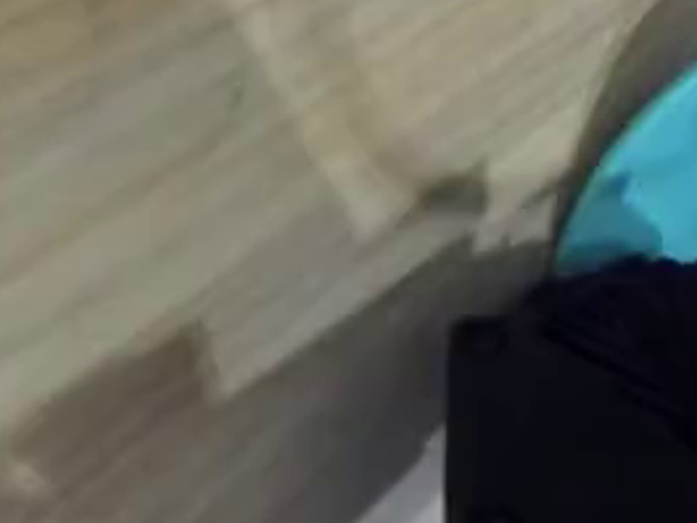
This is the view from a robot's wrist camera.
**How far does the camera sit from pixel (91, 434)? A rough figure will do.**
approximately 11cm

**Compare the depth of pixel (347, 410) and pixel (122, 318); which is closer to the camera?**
pixel (122, 318)

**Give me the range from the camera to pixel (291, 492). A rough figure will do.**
approximately 15cm

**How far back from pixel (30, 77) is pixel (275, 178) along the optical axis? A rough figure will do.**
approximately 3cm

